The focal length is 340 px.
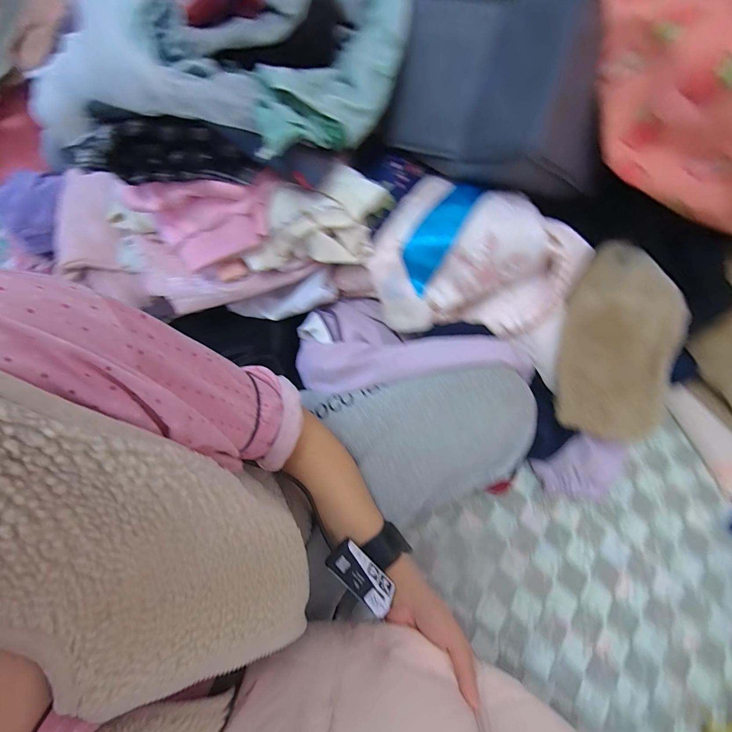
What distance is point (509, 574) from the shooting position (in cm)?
49.5

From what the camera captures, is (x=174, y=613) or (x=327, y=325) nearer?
(x=174, y=613)

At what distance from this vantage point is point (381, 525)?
375mm

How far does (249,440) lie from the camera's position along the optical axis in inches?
11.37

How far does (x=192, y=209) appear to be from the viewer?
403 millimetres

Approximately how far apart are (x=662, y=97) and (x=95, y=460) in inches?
23.00

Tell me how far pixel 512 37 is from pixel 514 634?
2.507ft

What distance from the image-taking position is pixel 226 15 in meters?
0.376

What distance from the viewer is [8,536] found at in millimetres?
130

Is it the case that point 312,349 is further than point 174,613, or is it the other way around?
point 312,349

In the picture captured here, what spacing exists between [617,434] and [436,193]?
423mm

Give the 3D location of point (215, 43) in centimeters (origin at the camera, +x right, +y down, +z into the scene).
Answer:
(-17.0, -36.3, 38.2)

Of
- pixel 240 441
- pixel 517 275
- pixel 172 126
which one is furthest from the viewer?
pixel 517 275

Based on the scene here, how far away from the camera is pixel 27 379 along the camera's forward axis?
13.3cm

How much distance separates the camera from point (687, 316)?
43.4 cm

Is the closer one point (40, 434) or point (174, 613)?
point (40, 434)

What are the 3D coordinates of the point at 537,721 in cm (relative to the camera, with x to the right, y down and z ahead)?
(16.2, 33.6, 32.0)

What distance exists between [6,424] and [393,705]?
1.141 feet

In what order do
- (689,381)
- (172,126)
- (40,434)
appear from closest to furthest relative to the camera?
(40,434)
(172,126)
(689,381)

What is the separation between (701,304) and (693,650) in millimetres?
482

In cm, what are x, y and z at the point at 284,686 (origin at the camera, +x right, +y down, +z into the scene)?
(-7.3, 28.4, 30.0)

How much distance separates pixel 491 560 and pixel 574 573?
119 millimetres

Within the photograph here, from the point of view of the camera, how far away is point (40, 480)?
0.136m
